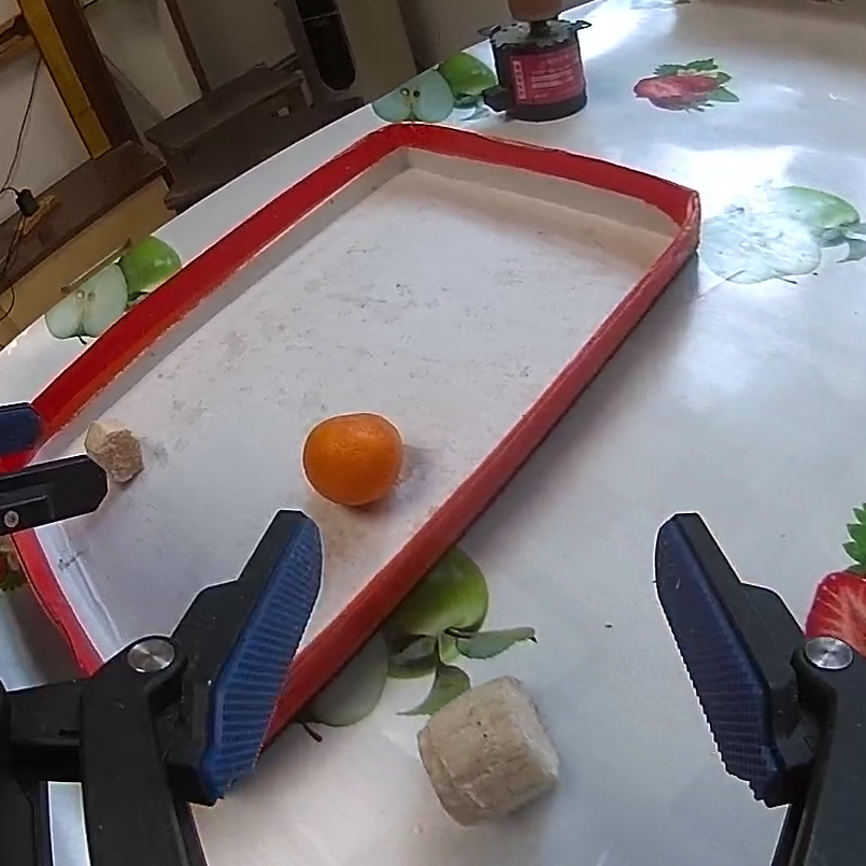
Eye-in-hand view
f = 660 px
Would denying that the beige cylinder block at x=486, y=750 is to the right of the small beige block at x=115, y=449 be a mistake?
Yes
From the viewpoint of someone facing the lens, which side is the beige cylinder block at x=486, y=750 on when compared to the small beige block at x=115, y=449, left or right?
Left
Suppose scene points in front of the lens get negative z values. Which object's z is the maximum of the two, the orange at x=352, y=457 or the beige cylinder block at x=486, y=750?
The beige cylinder block
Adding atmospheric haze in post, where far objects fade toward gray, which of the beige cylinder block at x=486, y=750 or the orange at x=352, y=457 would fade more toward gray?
The orange
